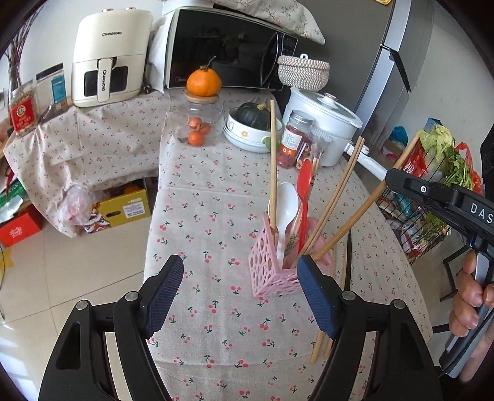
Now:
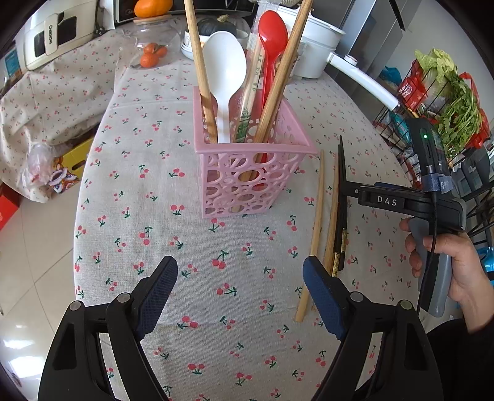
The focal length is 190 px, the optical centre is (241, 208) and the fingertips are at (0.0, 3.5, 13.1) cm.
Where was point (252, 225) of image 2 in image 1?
[285, 302]
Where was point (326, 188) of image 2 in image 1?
[335, 273]
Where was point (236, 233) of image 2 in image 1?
[275, 307]
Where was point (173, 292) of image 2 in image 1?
[233, 345]
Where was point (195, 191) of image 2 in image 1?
[247, 276]
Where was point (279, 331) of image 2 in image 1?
[300, 369]
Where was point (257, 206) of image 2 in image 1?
[290, 291]
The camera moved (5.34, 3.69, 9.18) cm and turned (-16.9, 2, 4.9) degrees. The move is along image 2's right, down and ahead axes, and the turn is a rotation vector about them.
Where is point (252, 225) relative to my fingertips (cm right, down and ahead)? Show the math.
In image 1: (285, 302)
Lens distortion: too large to triangulate
Depth by eye ≈ 19.0 cm
Right of the camera = (x - centre x) × depth / focal length = (252 - 241) × 19.0 / 190 = 1.1 cm
Down from the camera = (y - centre y) × depth / focal length = (225 - 208) × 19.0 / 190 = 1.7 cm
From the fingertips = (right, down, depth) - fingertips = (1.1, 1.7, 19.0) - (0.0, 3.5, 13.1) = (1.1, -1.8, 5.9) cm
Would closing now pinch that exact spot? no
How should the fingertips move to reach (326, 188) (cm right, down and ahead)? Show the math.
In image 1: (335, 273)
Lens distortion: too large to triangulate
Depth by eye ≈ 23.4 cm
Right of the camera ≈ 11.3 cm
Down from the camera ≈ -2.6 cm
From the fingertips = (right, down, depth) - fingertips = (11.3, -2.6, 23.4) - (0.0, 3.5, 13.1) = (11.3, -6.1, 10.3) cm
Would closing now pinch that exact spot? no
